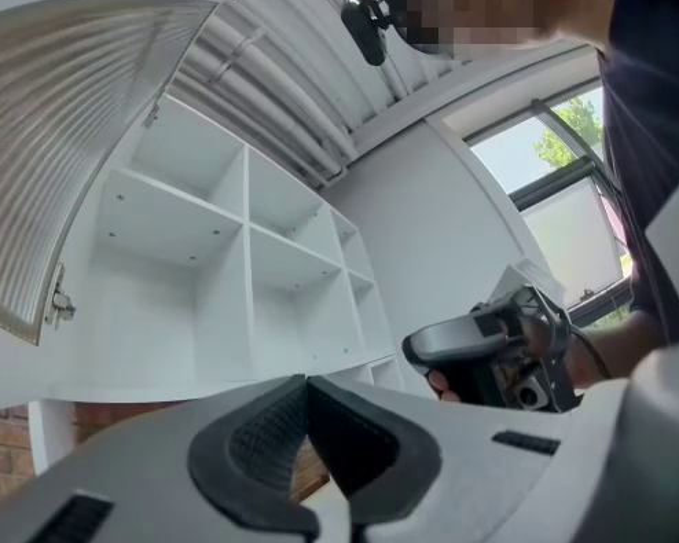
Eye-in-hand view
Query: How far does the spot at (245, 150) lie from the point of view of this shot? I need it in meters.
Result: That's 0.505 meters.
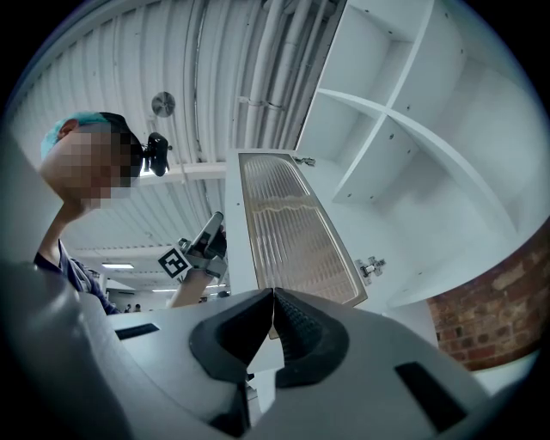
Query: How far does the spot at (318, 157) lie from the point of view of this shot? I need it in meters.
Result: That's 0.565 meters.
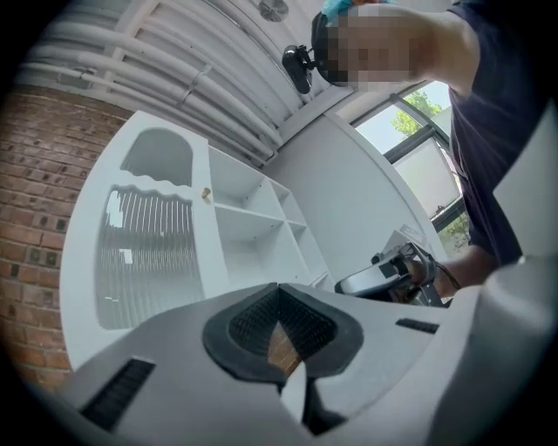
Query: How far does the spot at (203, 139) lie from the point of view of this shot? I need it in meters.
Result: That's 0.434 meters.
